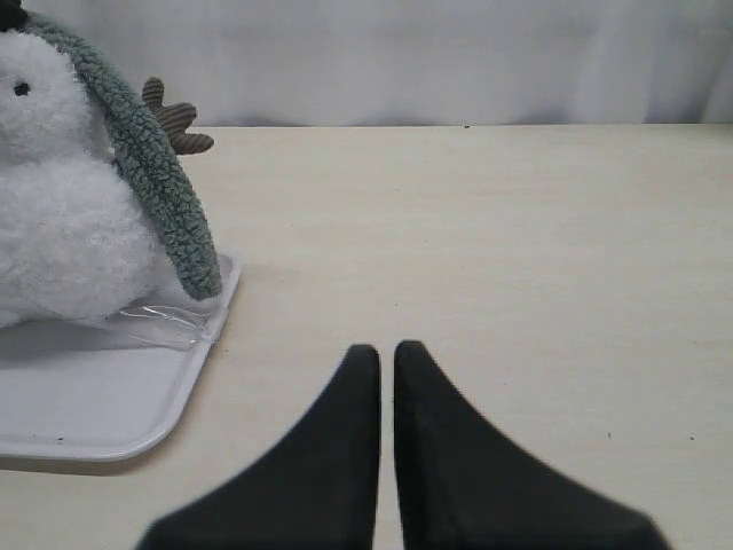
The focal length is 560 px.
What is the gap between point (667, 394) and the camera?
1.172ft

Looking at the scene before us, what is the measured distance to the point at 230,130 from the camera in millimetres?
707

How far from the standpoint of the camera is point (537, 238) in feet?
1.660

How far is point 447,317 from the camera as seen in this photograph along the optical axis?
0.415 m

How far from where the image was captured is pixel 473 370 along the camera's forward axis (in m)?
0.371

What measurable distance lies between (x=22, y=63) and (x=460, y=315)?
31.4 centimetres

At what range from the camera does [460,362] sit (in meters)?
0.377

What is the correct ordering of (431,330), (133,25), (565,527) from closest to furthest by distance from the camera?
(565,527) < (431,330) < (133,25)

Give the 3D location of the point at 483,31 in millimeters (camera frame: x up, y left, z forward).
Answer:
(257, -138, 661)

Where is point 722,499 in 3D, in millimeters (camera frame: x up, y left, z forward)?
(-130, -187, 298)

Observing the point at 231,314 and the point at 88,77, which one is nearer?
the point at 88,77

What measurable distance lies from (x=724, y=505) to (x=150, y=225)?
0.350m

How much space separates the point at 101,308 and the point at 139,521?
12.1cm

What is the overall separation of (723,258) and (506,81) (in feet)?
1.074

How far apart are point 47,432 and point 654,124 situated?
73.7 centimetres

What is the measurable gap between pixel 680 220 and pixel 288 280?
37.1 cm

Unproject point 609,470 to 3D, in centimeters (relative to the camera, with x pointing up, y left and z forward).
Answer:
(-11.9, -13.4, 31.2)

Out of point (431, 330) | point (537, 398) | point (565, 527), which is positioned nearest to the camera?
point (565, 527)

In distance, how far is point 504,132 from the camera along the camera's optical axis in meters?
0.707

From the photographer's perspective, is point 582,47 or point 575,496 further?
point 582,47

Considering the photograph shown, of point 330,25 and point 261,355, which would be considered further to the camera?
point 330,25

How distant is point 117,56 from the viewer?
67.3cm

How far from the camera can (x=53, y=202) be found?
0.315 metres
